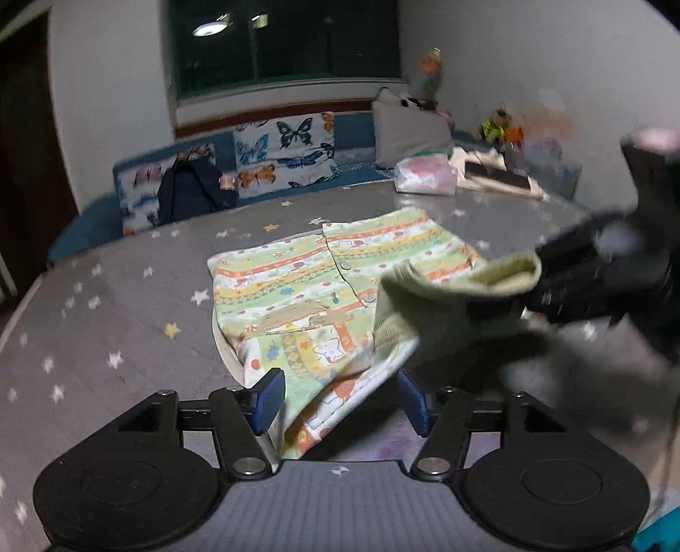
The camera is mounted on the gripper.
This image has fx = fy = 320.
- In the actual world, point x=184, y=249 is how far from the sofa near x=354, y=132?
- Approx. 172.5 centimetres.
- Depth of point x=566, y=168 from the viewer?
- Approx. 128.1 centimetres.
